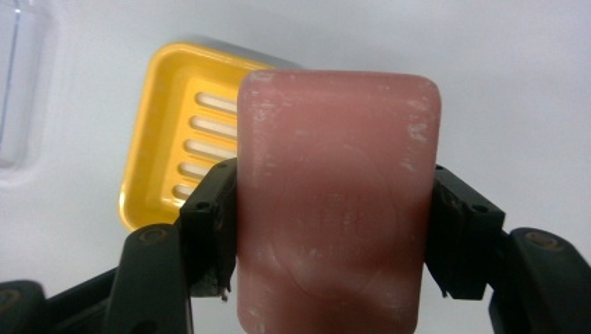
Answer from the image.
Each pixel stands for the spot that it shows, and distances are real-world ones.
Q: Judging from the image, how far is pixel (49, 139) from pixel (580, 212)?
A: 422 millimetres.
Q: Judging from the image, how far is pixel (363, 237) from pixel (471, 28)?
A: 229 millimetres.
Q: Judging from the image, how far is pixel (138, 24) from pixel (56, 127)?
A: 98 millimetres.
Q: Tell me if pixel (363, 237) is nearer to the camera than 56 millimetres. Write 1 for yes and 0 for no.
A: 0
